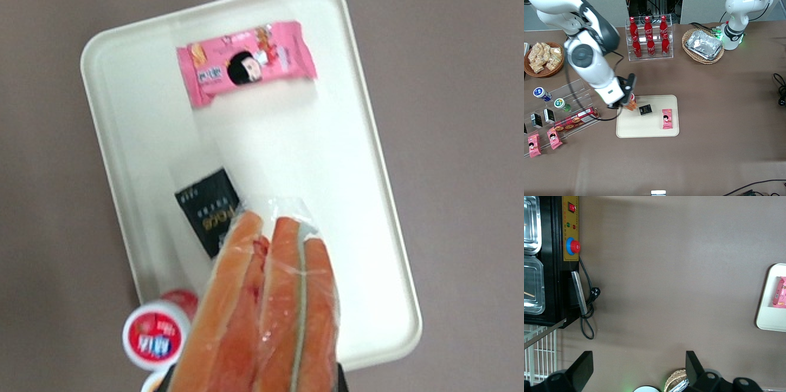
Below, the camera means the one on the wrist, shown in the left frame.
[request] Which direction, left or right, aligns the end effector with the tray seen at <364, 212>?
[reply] Right
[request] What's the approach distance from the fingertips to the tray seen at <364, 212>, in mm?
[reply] 303 millimeters
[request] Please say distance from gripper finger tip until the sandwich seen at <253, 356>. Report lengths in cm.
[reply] 3.1 centimeters
